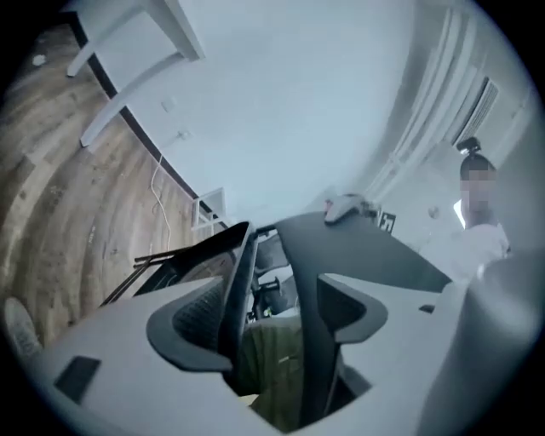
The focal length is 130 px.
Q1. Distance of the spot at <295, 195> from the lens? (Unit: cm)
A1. 205 cm

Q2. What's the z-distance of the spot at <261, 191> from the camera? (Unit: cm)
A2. 172 cm

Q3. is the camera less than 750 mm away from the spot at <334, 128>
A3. no

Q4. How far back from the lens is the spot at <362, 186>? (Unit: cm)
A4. 237 cm

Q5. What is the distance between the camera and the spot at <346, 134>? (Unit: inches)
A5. 49 in

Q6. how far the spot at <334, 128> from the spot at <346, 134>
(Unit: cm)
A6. 23 cm

